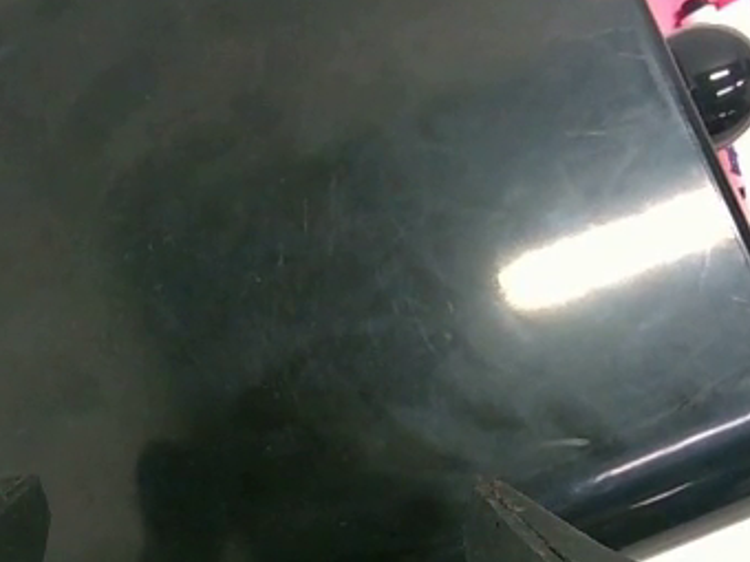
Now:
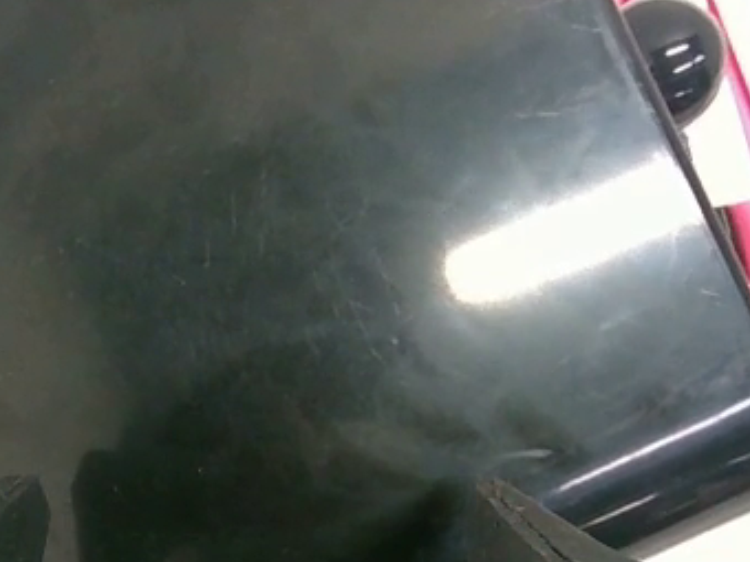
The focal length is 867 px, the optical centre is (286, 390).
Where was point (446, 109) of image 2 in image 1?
[501, 127]
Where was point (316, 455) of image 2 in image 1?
[373, 437]
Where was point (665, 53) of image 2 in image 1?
[708, 77]
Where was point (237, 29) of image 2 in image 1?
[313, 52]
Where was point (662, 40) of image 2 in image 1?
[706, 65]
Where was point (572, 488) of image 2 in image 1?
[607, 477]
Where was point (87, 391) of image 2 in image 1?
[169, 373]
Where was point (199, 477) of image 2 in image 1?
[267, 453]
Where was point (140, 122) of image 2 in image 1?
[224, 134]
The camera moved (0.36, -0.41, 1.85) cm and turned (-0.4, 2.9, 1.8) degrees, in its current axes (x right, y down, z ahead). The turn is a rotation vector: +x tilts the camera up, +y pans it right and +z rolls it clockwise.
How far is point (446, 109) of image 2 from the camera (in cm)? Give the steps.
In image 1: (501, 127)
Lens distortion: small
Corrected for the turn = (501, 127) rotated by (0.4, -2.9, -1.8) degrees = (447, 117)
Disparity in y = 117 - 109 = 8 px, too small to triangulate
Depth: about 16.4 cm
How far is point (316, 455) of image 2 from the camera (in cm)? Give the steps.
In image 1: (373, 437)
Lens distortion: small
Corrected for the turn = (373, 437) rotated by (0.4, -2.9, -1.8) degrees = (330, 429)
Disparity in y = 429 - 455 = -26 px
Pixels from centre = 429 - 390 = 39 px
Depth = (focal length * move down - pixels from centre * move ahead) / disparity = (867 * (-0.41) - 39 * 1.85) / (-26) = (-355.47 - 72.15) / (-26) = -427.62 / (-26) = 16.4 cm
